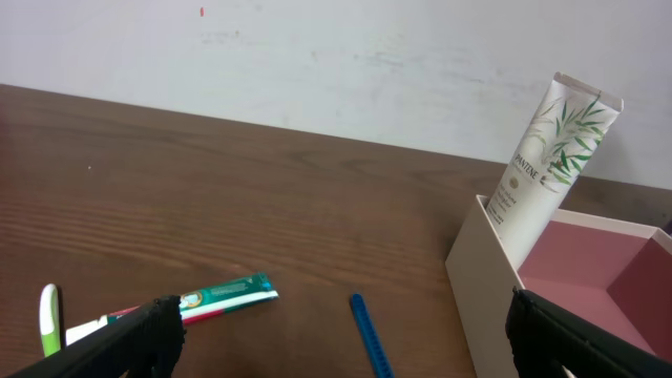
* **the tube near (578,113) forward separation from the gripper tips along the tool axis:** 16.3 centimeters
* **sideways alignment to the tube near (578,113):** 16.5 centimeters to the right
